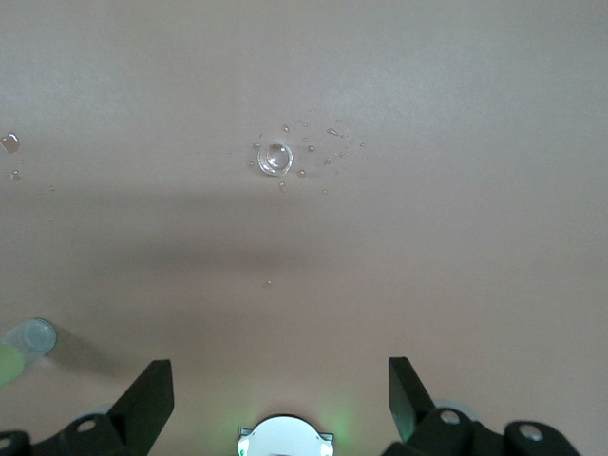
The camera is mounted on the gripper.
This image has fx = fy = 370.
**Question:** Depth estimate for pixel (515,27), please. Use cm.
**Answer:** 54.8 cm

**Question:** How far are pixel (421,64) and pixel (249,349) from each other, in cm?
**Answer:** 57.3 cm

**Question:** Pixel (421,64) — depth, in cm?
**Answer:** 56.4 cm

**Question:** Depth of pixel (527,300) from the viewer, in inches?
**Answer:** 25.7 in

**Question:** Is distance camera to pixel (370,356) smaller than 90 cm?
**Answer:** yes

